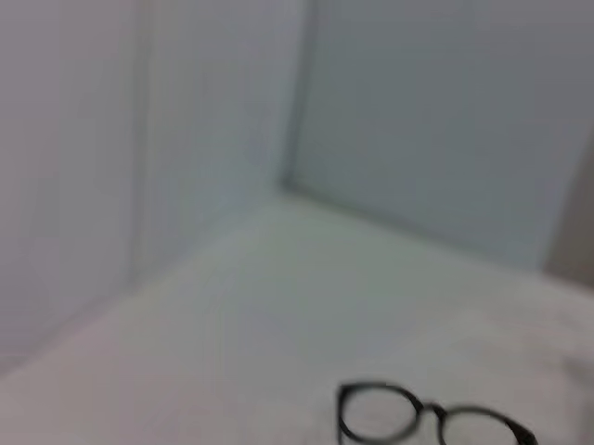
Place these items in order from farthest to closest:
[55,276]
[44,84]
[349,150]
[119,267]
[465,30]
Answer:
[349,150], [465,30], [119,267], [55,276], [44,84]

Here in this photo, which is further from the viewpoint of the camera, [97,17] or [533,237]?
[533,237]

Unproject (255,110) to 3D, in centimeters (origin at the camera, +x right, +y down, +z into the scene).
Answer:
(-4.3, -14.0, 69.2)

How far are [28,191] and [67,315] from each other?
132 millimetres

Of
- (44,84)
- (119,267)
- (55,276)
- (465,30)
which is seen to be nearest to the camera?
(44,84)

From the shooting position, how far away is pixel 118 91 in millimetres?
438

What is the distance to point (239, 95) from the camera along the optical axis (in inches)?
25.05

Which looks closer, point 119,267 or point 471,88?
point 119,267

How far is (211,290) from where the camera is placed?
1.953 ft

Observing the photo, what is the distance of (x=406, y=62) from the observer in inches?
29.91

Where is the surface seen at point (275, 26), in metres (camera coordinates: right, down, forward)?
(-0.018, -0.234, 0.667)

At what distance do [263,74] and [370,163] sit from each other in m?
0.227

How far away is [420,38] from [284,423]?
0.529 metres

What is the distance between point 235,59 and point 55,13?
262 millimetres

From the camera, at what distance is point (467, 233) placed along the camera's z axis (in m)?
0.805

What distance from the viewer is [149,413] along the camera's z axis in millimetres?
426

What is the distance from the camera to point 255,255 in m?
0.687

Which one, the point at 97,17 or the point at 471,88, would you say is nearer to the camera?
the point at 97,17

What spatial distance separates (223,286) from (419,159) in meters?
0.354

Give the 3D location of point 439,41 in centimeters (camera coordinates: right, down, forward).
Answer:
(19.2, -23.8, 73.7)

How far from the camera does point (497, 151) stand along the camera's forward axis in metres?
0.757

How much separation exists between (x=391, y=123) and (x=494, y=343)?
33.6 centimetres

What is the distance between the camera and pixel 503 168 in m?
0.761
